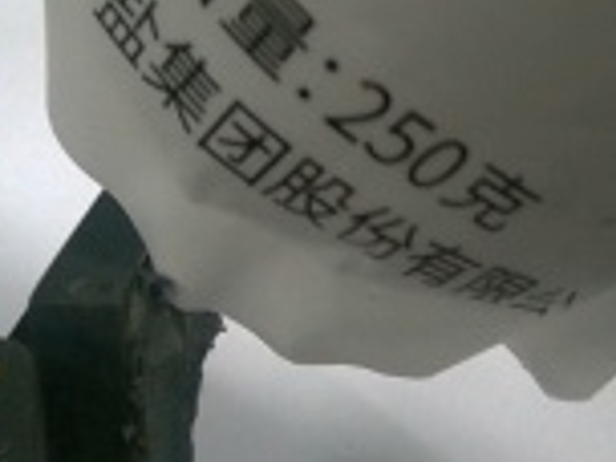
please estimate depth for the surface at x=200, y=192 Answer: About 0.064 meters.
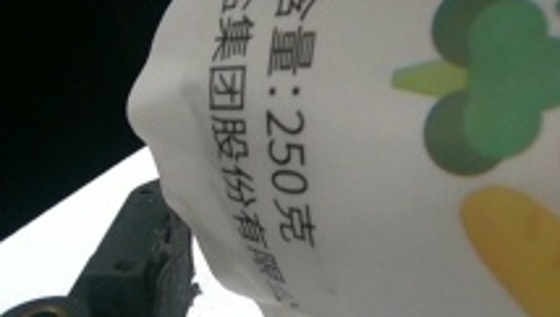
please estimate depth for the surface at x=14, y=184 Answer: About 1.087 meters.
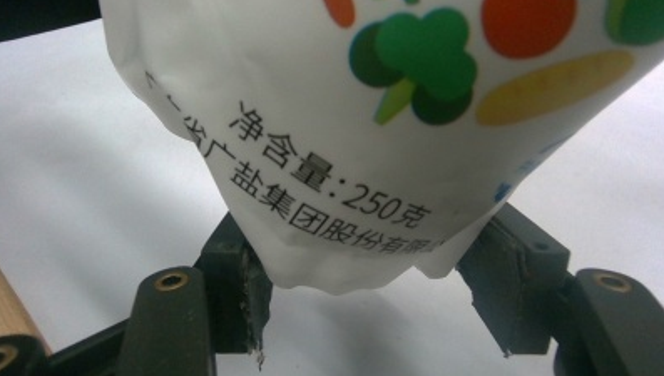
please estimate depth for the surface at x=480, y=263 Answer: About 0.084 meters.
